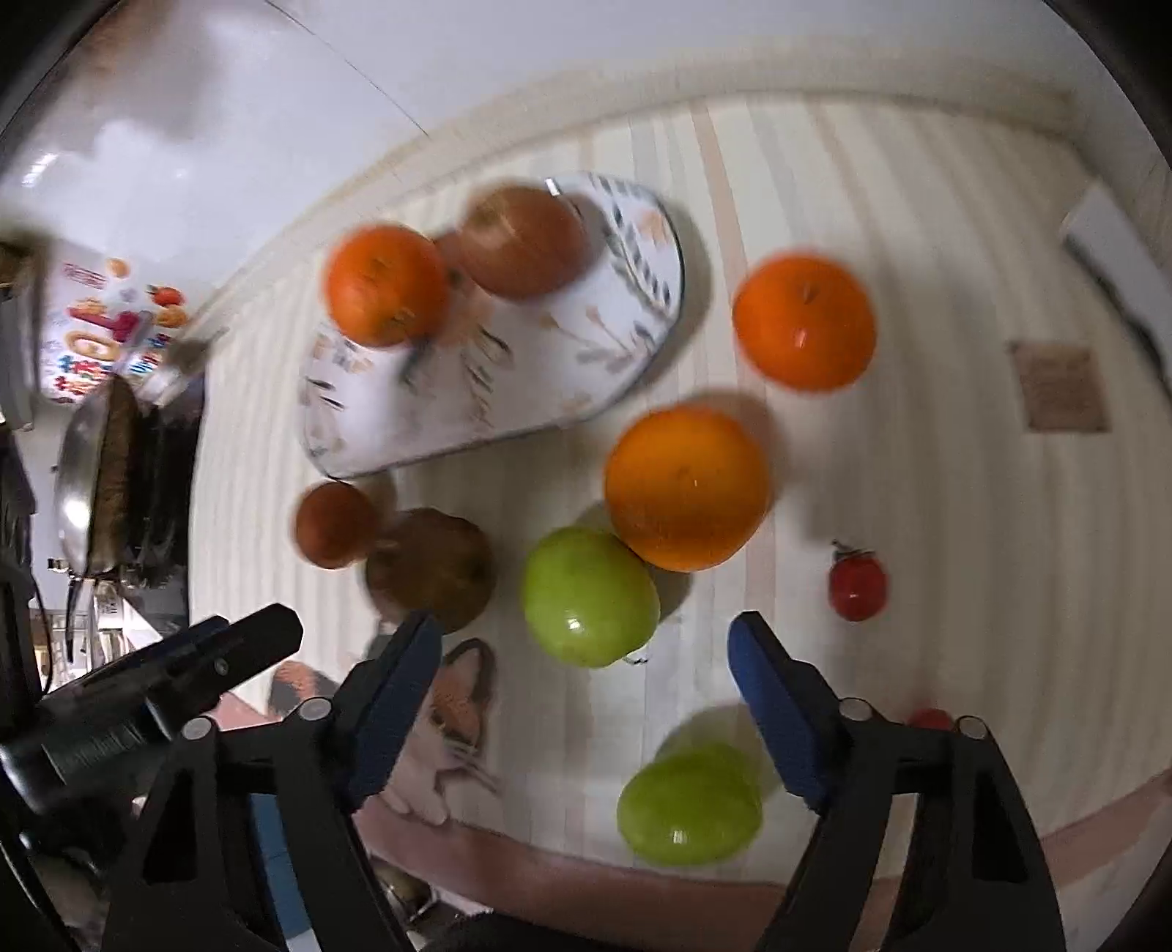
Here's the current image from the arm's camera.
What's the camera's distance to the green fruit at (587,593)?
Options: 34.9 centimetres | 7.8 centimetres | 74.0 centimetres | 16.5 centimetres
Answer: 16.5 centimetres
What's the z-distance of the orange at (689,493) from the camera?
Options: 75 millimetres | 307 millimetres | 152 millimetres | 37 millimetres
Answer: 152 millimetres
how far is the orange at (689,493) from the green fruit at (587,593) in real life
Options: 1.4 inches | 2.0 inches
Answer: 2.0 inches
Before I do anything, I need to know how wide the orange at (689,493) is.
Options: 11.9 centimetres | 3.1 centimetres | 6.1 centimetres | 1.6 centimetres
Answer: 6.1 centimetres
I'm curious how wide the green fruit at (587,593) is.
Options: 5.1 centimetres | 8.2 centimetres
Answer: 5.1 centimetres
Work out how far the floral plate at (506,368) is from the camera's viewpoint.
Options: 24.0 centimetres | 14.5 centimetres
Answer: 24.0 centimetres
